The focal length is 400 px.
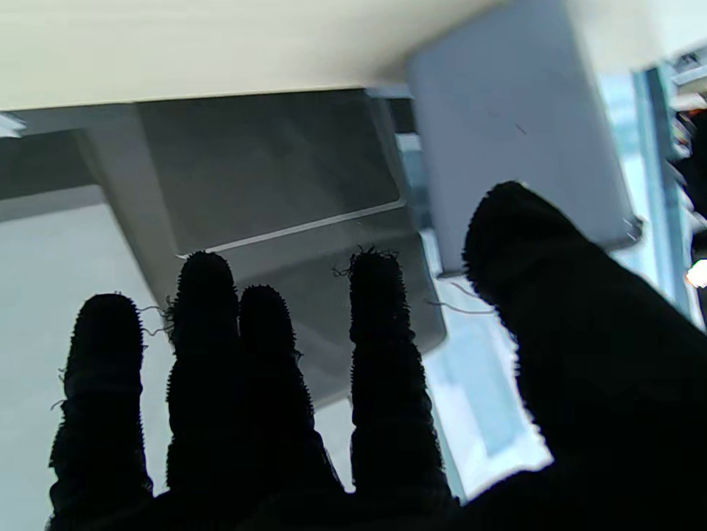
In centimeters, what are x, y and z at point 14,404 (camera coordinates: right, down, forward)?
(-31.3, 12.8, 33.9)

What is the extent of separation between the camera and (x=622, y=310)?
59mm

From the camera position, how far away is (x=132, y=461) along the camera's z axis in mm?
101

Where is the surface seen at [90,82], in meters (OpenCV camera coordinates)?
(-0.209, -0.145, 0.301)

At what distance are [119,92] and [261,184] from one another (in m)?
0.188

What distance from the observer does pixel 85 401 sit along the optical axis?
102mm

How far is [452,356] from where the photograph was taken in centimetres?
59.5

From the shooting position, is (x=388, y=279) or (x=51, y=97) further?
(x=51, y=97)

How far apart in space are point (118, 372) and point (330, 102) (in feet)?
1.722

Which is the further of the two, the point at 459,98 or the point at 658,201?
the point at 658,201

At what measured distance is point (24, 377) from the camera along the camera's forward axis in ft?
1.134

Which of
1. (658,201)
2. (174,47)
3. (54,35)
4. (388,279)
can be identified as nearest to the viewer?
(388,279)

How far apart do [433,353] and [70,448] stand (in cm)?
52.3

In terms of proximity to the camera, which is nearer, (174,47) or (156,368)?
(174,47)

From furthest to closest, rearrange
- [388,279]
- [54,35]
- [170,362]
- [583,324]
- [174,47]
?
1. [170,362]
2. [174,47]
3. [54,35]
4. [388,279]
5. [583,324]

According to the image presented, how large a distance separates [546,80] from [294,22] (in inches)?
9.00

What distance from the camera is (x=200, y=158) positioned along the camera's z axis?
0.458m

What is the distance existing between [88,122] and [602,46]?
2.279 ft

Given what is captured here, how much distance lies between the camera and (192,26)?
27.5 centimetres

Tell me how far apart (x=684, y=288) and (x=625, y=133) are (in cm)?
33.4

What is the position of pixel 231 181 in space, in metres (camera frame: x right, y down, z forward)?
(-0.147, -0.100, 0.471)

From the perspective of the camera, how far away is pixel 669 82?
2.698ft

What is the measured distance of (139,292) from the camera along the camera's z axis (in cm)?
40.3
